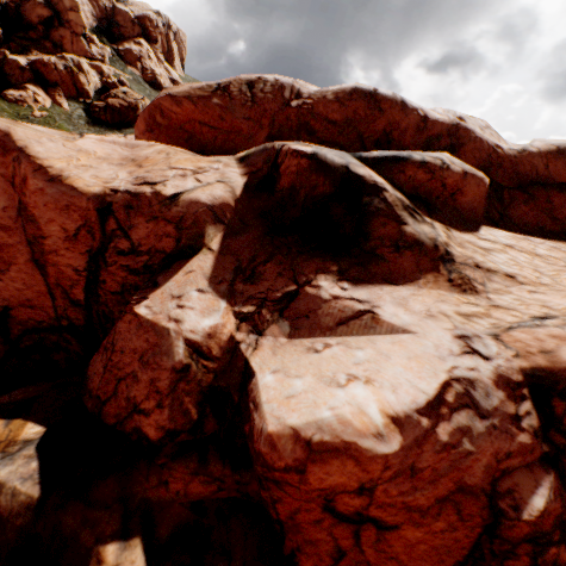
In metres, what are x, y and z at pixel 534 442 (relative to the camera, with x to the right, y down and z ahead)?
(5.94, 3.77, 9.47)

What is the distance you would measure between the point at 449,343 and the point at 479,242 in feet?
24.4

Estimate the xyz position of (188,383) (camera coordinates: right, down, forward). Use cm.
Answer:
(-278, 292, 1116)

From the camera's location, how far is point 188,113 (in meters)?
22.5

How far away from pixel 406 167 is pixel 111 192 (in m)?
13.3

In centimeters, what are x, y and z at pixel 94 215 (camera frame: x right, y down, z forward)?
(-760, -275, 1493)

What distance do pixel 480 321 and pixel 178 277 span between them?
33.4ft

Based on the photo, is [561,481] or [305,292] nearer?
[561,481]

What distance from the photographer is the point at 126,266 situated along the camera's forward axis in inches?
584

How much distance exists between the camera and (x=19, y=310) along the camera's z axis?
16.0m

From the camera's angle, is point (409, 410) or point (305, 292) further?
point (305, 292)

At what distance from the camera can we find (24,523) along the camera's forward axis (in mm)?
9127

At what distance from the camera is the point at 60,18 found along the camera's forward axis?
5857 centimetres

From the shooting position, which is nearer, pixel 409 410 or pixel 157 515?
pixel 409 410

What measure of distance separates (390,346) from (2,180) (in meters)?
16.8

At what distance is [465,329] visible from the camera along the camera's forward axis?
12.1 m

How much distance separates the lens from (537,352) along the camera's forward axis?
35.8 ft

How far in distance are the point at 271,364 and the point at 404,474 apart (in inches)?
186

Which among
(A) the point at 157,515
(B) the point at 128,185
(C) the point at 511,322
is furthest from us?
(B) the point at 128,185

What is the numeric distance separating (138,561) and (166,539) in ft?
2.58

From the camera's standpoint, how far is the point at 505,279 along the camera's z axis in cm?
1463

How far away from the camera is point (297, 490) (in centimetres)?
873

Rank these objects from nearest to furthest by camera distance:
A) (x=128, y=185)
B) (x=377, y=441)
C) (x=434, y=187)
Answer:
(x=377, y=441) → (x=128, y=185) → (x=434, y=187)
